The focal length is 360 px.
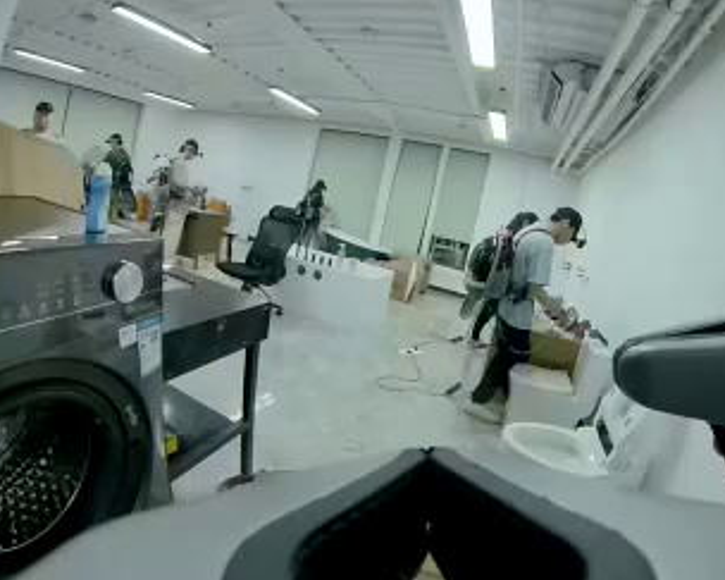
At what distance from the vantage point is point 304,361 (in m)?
2.834

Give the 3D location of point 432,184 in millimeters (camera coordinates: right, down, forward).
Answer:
(896, -1381, 4519)

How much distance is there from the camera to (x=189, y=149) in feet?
13.609

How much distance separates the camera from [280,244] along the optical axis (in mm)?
3609

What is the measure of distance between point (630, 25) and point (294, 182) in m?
4.283

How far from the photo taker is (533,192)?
13.752ft

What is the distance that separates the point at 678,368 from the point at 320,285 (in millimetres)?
3657

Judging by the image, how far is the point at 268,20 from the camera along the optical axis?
289.3 cm

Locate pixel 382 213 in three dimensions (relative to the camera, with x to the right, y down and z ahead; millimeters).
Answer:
(254, -1016, 4718)

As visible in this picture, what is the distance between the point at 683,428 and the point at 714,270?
2.342 feet

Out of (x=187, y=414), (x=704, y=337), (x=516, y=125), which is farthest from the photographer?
(x=516, y=125)

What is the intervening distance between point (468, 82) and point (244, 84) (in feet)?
10.662

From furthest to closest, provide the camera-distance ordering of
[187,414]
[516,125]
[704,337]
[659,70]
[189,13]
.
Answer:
[516,125], [189,13], [659,70], [187,414], [704,337]

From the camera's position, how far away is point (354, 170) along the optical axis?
475.7cm

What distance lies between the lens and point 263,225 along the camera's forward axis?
380.8 cm

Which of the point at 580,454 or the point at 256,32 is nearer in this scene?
the point at 580,454

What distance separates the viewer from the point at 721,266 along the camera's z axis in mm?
1067

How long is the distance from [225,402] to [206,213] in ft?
10.192

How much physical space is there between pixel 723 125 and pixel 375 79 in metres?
3.858

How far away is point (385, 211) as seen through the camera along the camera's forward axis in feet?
15.453

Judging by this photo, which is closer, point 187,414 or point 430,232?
point 187,414

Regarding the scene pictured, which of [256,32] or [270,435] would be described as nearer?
[270,435]

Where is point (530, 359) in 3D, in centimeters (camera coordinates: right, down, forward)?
(119.2, 51.1, 237.1)
